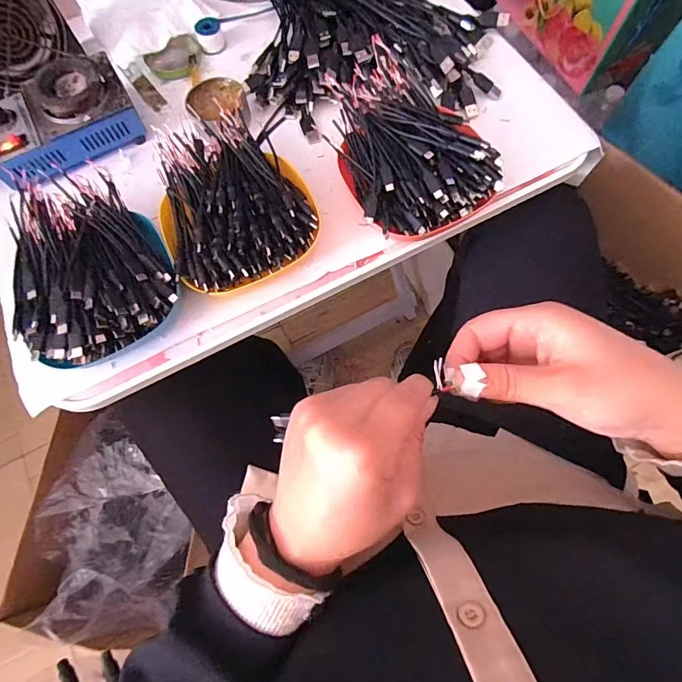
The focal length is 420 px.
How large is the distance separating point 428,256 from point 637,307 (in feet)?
1.161

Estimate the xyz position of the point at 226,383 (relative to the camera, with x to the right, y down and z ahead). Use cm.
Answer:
(-17.0, 6.3, 63.0)

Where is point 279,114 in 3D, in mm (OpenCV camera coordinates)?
(-67, -248, 463)

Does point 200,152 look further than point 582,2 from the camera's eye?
No

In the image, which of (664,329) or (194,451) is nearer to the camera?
(194,451)

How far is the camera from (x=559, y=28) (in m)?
0.784

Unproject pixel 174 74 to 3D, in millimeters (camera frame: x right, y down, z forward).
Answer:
(-196, -314, 497)

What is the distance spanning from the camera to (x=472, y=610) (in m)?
0.200

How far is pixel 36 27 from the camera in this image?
0.459 m

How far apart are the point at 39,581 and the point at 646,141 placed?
3.648 feet

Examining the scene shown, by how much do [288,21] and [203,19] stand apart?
0.321 ft

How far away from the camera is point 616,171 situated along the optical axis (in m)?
0.706

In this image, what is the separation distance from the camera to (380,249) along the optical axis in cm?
40.4

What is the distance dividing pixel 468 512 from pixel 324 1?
21.01 inches

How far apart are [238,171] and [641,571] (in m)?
0.411

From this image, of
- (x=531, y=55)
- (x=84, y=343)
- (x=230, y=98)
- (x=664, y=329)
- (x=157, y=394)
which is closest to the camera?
(x=84, y=343)

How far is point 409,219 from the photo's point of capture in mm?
366

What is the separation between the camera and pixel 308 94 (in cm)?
45.5

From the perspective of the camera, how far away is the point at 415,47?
0.449 meters

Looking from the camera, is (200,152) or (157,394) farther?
(157,394)

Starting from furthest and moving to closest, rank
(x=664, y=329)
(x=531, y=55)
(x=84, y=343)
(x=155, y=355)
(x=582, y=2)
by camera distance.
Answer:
(x=531, y=55)
(x=582, y=2)
(x=664, y=329)
(x=155, y=355)
(x=84, y=343)

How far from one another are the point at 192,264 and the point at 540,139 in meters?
0.370

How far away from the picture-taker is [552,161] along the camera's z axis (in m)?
0.424
